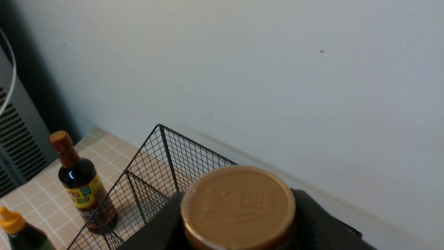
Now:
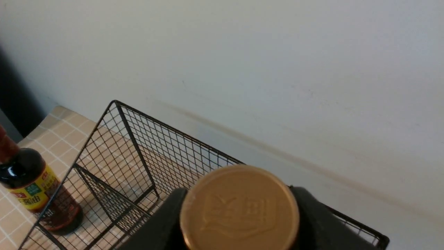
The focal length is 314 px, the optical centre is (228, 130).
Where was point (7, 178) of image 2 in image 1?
[67, 180]
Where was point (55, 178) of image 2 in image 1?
[102, 184]
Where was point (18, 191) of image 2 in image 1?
[75, 191]
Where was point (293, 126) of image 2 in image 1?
[292, 148]
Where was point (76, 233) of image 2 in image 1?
[110, 233]
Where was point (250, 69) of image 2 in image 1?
[261, 104]
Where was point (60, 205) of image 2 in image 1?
[104, 207]
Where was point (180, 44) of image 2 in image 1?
[209, 83]
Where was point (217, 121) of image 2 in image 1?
[234, 143]
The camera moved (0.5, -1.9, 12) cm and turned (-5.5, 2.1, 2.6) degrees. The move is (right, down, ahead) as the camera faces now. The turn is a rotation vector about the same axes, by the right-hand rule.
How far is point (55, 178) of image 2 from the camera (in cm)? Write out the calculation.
Match in image 1: (102, 184)
Lens distortion: small
With the camera's turn undone = (102, 184) rotated by (5.5, -2.1, -2.6) degrees = (92, 160)
Disparity in x = 92 - 55 = 37 px
Pixels from centre = 92 - 228 = -136 px
Depth = (focal length * move right - pixels from centre * move ahead) / disparity = (314 * 0.5 - (-136) * 12) / 37 = (157 - (-1632)) / 37 = 1789 / 37 = 48.4 cm
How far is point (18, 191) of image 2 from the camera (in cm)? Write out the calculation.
Match in image 1: (75, 191)
Lens distortion: small
With the camera's turn undone = (75, 191) rotated by (5.5, -2.1, -2.6) degrees = (65, 168)
Disparity in x = 65 - 18 = 47 px
Pixels from centre = 65 - 228 = -163 px
Depth = (focal length * move right - pixels from centre * move ahead) / disparity = (314 * 0.5 - (-163) * 12) / 47 = (157 - (-1956)) / 47 = 2113 / 47 = 45.0 cm
